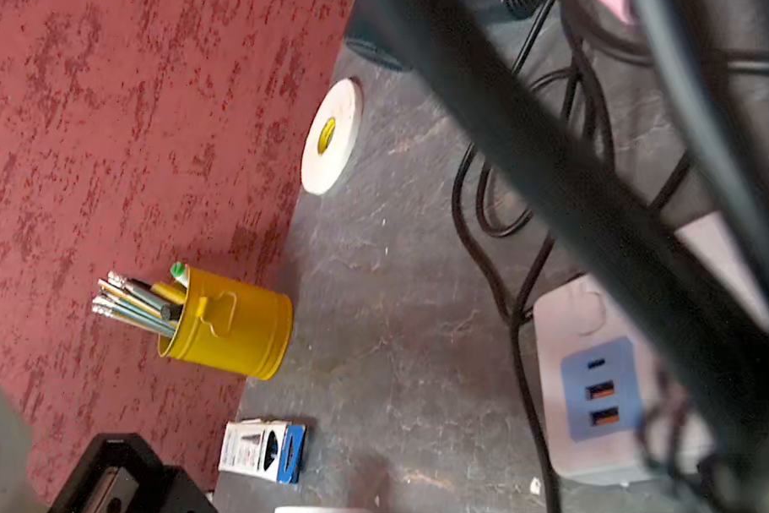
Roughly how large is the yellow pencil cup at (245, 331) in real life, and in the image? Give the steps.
True span ≈ 11.2 cm
Edges: (182, 313), (288, 344)
Span in the image = √((288 - 182)² + (344 - 313)²) = 110 px
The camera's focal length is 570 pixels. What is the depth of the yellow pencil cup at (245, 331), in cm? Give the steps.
Depth = focal length × true span / span in the image = 570 × 11.2 / 110 = 58.0 cm
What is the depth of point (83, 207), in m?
0.653
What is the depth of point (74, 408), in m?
0.665
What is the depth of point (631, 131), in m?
0.287
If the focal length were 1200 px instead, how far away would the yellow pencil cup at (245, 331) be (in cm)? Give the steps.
Depth = focal length × true span / span in the image = 1200 × 11.2 / 110 = 122.2 cm
